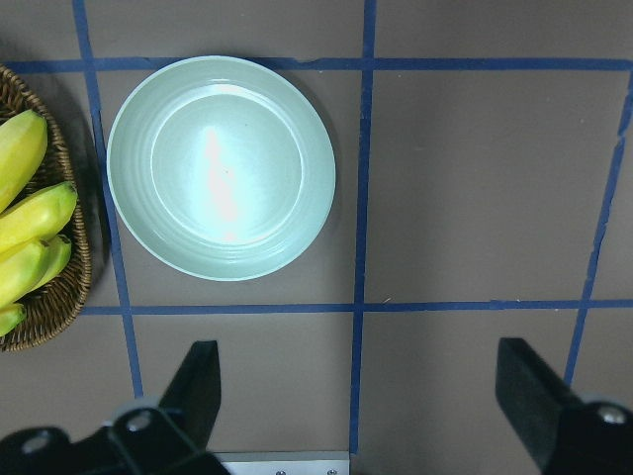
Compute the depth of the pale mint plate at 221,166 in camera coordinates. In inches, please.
16.5
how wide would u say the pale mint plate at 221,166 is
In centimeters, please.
19.7
